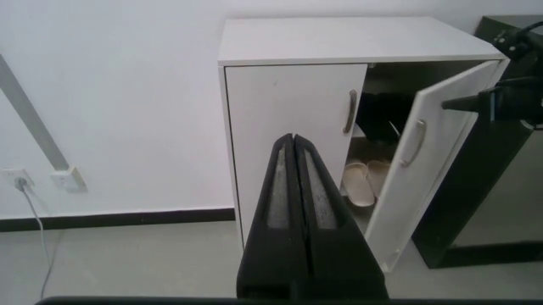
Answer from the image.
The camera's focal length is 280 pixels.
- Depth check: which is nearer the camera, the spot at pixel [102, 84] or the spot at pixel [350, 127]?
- the spot at pixel [350, 127]
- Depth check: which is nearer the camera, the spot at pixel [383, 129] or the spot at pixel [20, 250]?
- the spot at pixel [383, 129]
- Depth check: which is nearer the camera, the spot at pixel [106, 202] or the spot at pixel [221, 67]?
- the spot at pixel [221, 67]
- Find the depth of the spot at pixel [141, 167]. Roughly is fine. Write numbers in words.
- eighty-five centimetres
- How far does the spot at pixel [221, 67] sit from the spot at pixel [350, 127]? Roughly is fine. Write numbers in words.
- twenty-five centimetres
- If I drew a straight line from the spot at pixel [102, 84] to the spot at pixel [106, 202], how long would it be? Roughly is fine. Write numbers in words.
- forty-four centimetres
